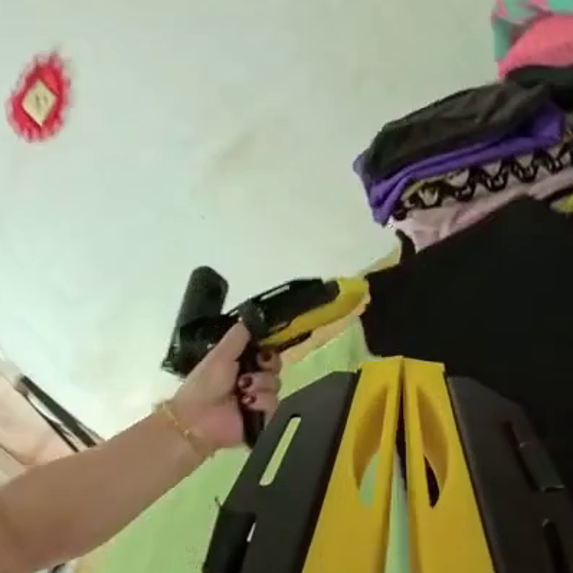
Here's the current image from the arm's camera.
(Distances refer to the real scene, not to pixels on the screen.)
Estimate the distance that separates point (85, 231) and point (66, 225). 3 inches
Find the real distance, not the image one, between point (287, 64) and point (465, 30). 19 inches
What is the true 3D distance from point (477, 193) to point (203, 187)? 37 inches
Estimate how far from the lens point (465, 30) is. 36 inches
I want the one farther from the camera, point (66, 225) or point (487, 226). point (66, 225)
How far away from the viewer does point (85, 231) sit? 56 inches
